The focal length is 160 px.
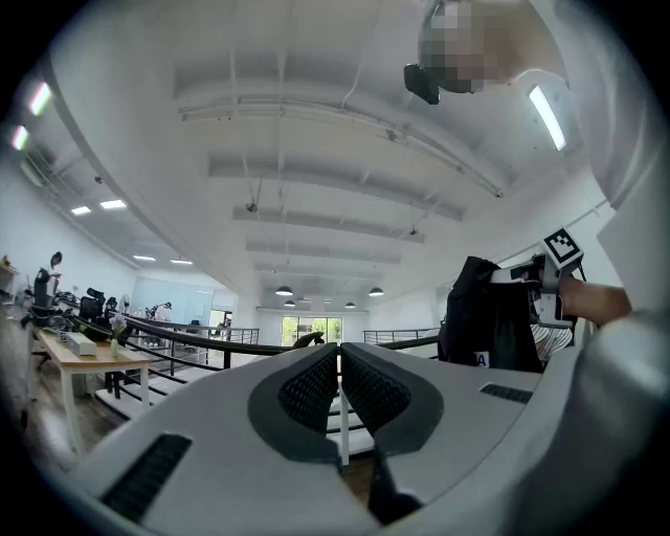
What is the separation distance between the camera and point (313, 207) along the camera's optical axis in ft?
11.735

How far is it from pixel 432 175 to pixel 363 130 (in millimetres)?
1651

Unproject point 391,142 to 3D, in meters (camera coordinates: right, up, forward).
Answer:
(0.825, 1.894, 1.970)

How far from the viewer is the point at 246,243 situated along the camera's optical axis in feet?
15.814

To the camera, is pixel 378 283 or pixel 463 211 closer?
pixel 463 211

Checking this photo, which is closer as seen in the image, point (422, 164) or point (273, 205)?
point (422, 164)

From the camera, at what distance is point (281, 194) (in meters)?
2.571

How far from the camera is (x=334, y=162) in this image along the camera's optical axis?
238.2 centimetres

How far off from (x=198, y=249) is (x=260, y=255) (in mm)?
2950

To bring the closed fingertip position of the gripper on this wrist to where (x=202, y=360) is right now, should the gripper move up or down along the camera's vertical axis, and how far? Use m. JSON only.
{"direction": "down", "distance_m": 2.231}

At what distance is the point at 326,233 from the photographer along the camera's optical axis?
4546 mm

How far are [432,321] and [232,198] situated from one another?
20.996 feet

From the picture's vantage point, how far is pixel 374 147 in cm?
207.4

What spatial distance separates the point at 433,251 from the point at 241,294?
21.896 feet

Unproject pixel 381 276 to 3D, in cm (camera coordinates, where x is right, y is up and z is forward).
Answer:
(200.5, -41.3, 690.0)

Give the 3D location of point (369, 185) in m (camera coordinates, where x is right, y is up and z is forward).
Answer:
(0.625, 1.579, 2.825)

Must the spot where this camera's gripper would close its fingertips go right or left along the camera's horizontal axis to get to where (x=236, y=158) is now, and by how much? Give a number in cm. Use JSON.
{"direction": "left", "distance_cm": 170.9}

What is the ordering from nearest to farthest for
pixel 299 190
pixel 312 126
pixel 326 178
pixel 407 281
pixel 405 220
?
pixel 312 126
pixel 326 178
pixel 299 190
pixel 405 220
pixel 407 281

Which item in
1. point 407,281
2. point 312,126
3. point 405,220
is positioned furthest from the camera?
point 407,281

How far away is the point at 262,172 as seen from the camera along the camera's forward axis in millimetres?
2384

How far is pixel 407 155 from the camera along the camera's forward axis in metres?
2.153

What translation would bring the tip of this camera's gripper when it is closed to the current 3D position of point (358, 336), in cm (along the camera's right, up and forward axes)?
(103.8, -322.7, 703.7)

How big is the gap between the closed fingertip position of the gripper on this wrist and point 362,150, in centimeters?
281.2

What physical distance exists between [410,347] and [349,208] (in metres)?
3.133

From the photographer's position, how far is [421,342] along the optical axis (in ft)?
4.825

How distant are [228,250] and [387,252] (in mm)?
5086
